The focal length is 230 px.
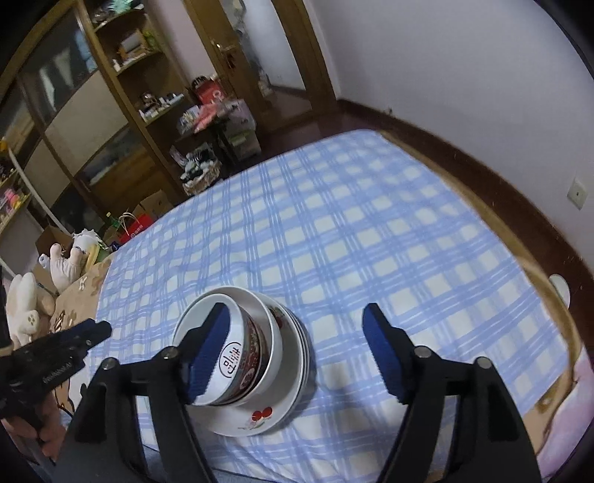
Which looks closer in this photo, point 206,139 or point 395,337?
point 395,337

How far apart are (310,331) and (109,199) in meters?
1.84

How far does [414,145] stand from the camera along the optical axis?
46.62 inches

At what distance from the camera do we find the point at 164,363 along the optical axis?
0.207 ft

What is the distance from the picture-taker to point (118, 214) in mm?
1385

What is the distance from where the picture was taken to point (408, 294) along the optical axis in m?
0.24

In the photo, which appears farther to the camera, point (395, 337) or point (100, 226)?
point (100, 226)

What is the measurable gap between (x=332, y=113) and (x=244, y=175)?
5.994 ft

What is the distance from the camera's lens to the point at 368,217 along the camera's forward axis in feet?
1.10

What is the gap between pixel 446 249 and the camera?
0.857 feet

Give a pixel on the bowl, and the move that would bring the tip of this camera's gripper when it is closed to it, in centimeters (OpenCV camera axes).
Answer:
(245,357), offset (-4.3, 5.4, 4.0)

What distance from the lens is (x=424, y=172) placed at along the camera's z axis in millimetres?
371

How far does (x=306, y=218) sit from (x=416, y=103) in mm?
1247

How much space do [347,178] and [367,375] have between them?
33.3 centimetres

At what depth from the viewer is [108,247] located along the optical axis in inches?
39.96

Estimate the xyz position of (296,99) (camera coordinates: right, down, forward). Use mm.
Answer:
(4, -1595, 2108)

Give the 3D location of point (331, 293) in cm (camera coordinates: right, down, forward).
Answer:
(4.4, 5.8, 27.9)

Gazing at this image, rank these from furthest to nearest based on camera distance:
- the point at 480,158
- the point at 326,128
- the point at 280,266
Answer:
1. the point at 326,128
2. the point at 480,158
3. the point at 280,266
